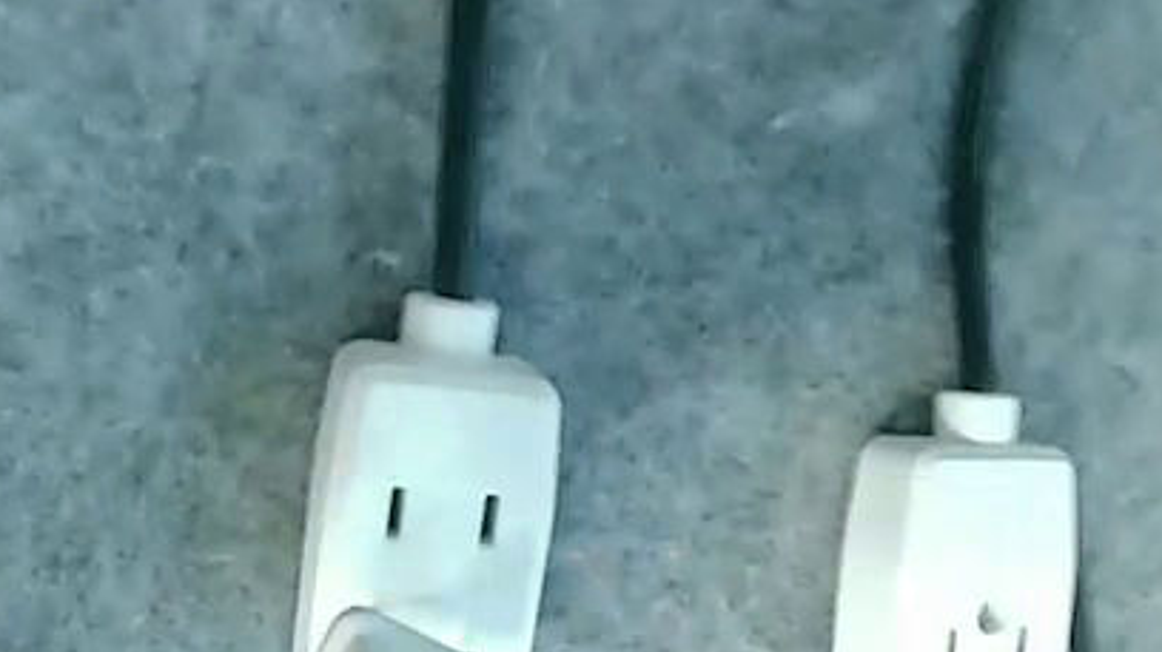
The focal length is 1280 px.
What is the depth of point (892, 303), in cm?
19.1
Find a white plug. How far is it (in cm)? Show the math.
Position in the image: (958, 548)
Edge pixels: (842, 577), (1071, 600)
Size in the image = sqrt((1071 - 842)^2 + (600 - 577)^2) = 230 px
Real size: about 3.3 cm
Distance from the camera = focal length * real size / size in the image = 1280 * 3.3 / 230 = 18.4 cm
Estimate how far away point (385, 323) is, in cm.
17.0
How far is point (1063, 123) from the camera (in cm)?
19.0
